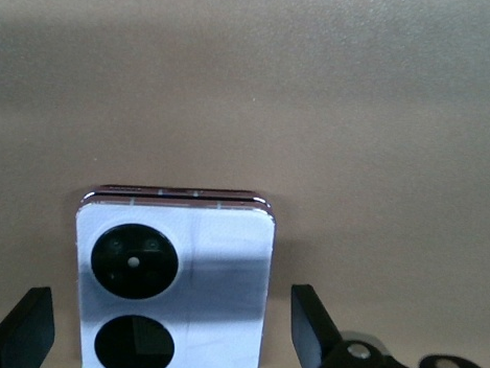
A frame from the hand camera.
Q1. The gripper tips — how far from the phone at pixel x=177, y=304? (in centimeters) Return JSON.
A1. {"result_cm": 1.2}

